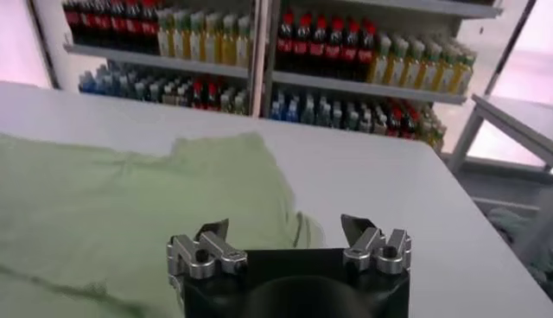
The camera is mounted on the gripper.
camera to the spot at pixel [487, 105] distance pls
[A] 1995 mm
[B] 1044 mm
B
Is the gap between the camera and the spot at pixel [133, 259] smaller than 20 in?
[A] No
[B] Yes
B
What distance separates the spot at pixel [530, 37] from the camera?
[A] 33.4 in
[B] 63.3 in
B
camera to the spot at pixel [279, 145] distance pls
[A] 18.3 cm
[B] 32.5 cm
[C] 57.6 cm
C
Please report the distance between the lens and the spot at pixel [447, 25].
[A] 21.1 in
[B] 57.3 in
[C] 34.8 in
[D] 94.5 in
B
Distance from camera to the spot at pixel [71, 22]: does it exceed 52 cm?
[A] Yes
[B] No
A
